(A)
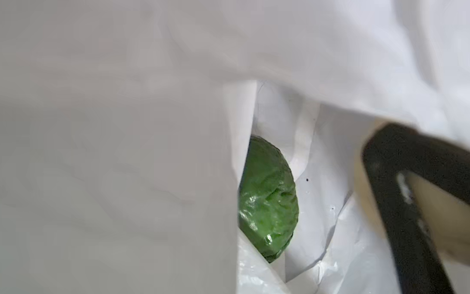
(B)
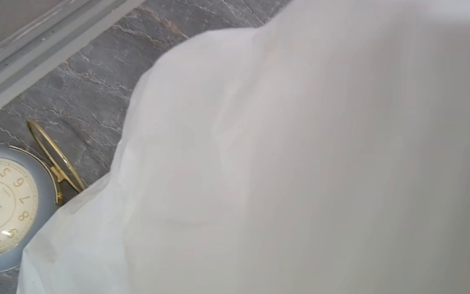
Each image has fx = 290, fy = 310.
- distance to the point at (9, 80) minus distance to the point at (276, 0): -16.2 centimeters
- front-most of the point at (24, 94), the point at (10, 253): The point at (10, 253)
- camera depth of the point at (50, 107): 26.1 centimeters
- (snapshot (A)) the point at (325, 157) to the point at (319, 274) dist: 9.6 centimeters
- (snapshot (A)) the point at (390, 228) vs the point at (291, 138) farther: The point at (291, 138)
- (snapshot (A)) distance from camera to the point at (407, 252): 8.4 centimeters
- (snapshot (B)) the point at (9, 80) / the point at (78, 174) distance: 12.7 centimeters
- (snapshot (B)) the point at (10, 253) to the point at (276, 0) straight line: 42.0 centimeters
